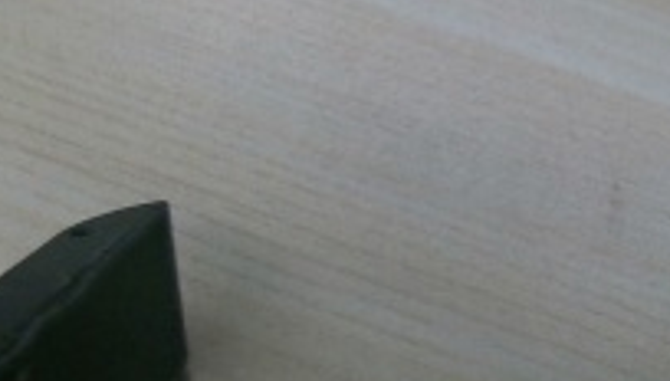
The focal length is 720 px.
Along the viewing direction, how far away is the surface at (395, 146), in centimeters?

11.3

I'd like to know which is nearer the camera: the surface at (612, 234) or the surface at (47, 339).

surface at (47, 339)

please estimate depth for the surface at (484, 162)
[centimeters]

11.0

